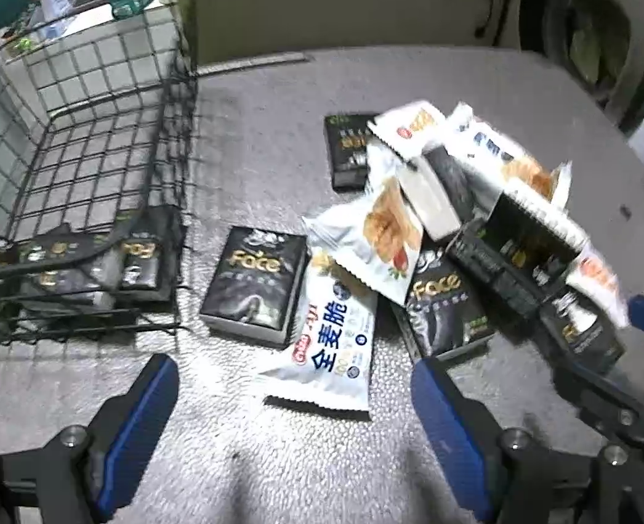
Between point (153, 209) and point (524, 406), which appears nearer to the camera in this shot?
point (524, 406)

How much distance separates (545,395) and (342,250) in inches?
5.98

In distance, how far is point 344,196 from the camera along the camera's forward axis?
25.9 cm

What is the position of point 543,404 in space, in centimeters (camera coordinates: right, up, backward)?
(13.3, -8.3, -18.5)

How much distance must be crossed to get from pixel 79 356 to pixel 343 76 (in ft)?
1.081

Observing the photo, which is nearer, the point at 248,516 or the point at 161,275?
the point at 248,516

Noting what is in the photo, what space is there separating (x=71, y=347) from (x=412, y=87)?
1.178ft

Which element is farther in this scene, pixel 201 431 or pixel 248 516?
pixel 201 431

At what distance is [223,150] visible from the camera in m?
0.283

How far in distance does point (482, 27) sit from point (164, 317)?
3.498 feet

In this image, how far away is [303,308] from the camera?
197 mm

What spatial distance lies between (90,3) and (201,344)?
1.047 m

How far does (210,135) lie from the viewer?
0.293m

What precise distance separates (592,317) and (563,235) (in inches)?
2.19

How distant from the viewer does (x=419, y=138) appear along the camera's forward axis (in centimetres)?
26.2

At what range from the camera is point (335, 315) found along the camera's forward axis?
0.603ft

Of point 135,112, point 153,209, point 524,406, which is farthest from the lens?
point 135,112

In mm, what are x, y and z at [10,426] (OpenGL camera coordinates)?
(-197, -108, -163)

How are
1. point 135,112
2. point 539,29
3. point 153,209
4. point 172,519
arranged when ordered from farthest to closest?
point 539,29, point 135,112, point 153,209, point 172,519

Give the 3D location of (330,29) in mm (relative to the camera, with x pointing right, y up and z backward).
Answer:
(32, 565, -800)

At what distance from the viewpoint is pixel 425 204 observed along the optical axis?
20.5cm

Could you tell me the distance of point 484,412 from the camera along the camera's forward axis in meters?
0.086

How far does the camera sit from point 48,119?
314 mm
